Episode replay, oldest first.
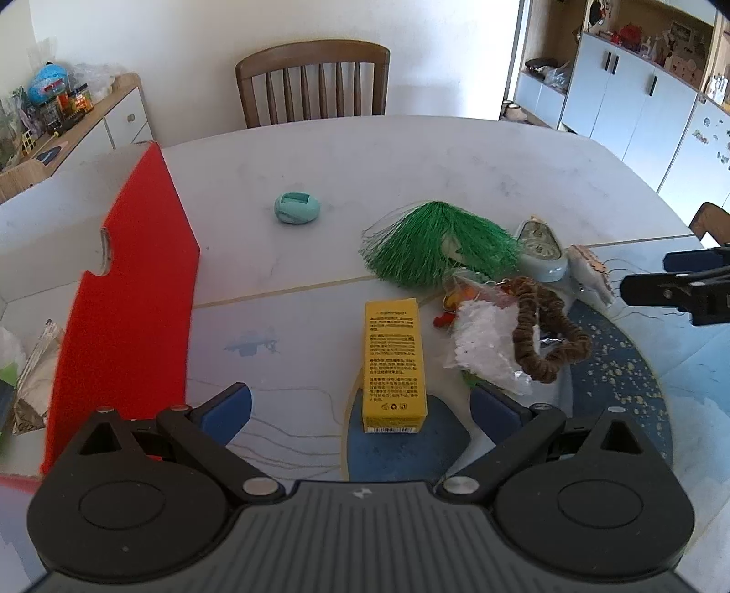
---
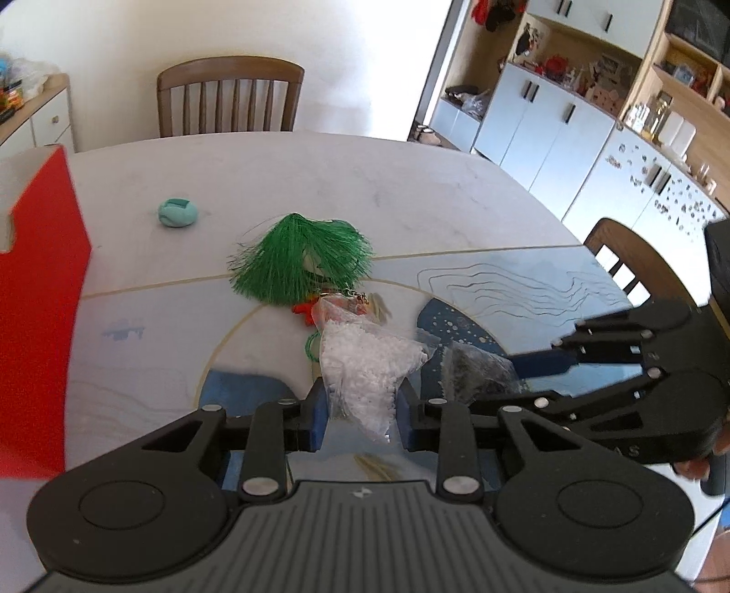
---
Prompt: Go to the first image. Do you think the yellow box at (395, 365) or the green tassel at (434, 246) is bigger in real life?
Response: The green tassel, in real size.

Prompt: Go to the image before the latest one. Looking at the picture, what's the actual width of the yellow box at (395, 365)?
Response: Around 31mm across.

